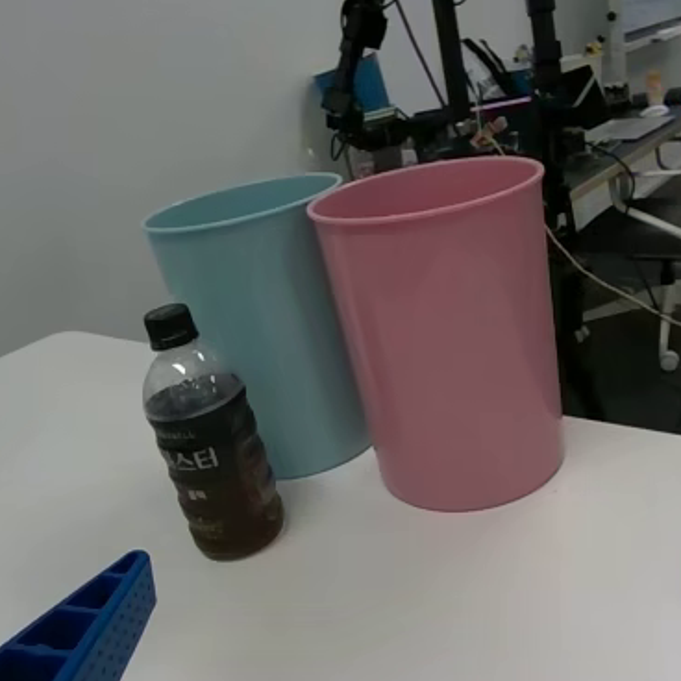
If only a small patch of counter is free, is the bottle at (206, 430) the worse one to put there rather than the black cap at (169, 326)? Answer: Yes.
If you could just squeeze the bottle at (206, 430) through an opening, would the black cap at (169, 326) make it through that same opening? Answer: Yes.
